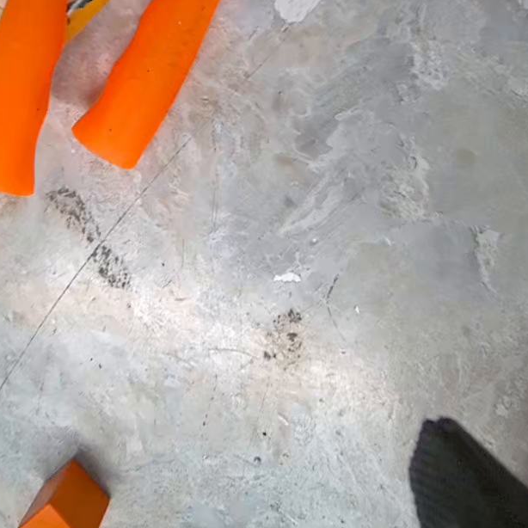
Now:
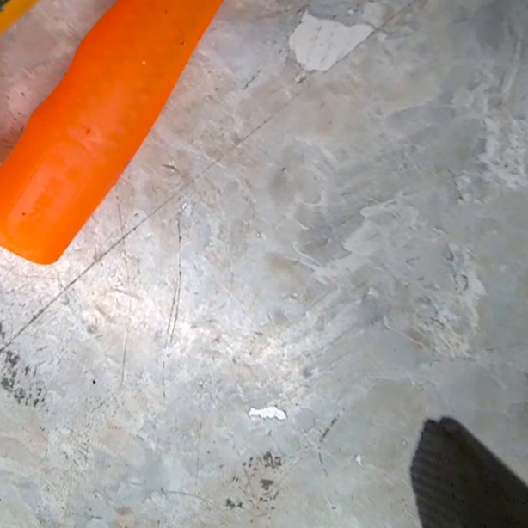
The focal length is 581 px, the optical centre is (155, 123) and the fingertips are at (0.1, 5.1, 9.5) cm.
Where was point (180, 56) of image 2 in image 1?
[203, 17]
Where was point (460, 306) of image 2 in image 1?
[414, 180]
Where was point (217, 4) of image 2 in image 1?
out of view
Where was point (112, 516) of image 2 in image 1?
[182, 374]
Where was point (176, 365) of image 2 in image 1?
[220, 246]
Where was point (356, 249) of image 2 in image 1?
[335, 145]
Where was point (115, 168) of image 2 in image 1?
[168, 96]
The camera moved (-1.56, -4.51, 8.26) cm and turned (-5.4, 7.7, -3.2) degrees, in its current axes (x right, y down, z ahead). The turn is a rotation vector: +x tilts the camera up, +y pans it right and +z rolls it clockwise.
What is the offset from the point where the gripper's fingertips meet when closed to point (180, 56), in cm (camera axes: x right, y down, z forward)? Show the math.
Same point in image 1: (203, 17)
Lens distortion: small, but non-square pixels can throw off triangulation
Depth by eye ≈ 14.7 cm
Right of the camera = (x - centre x) · depth / focal length = (180 - 155) · 14.7 / 581 = 0.6 cm
Down from the camera = (y - centre y) · depth / focal length = (56 - 123) · 14.7 / 581 = -1.7 cm
Offset = (right, down, depth) - fingertips = (0.6, -1.7, 14.7) - (0.1, 5.1, 9.5) = (0.5, -6.8, 5.2) cm
Between the fingers? no
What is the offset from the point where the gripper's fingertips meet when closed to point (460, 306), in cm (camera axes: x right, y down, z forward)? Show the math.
Same point in image 1: (414, 180)
Lens distortion: small
Without the rotation = (414, 180) rotated by (5.4, -7.7, 3.2) degrees = (322, 135)
Parallax in y = 135 - 306 = -171 px
Pixels from centre = 135 - 123 = 12 px
Depth = (focal length · move down - pixels from centre · move ahead) / parallax = (581 · (-4.51) - 12 · 8.26) / (-171) = (-2620.31 - 99.12) / (-171) = -2719.43 / (-171) = 15.9 cm
Right of the camera ≈ 8.3 cm
Down from the camera ≈ 4.7 cm
Offset = (right, down, depth) - fingertips = (8.3, 4.7, 15.9) - (0.1, 5.1, 9.5) = (8.2, -0.4, 6.4) cm
Between the fingers? no
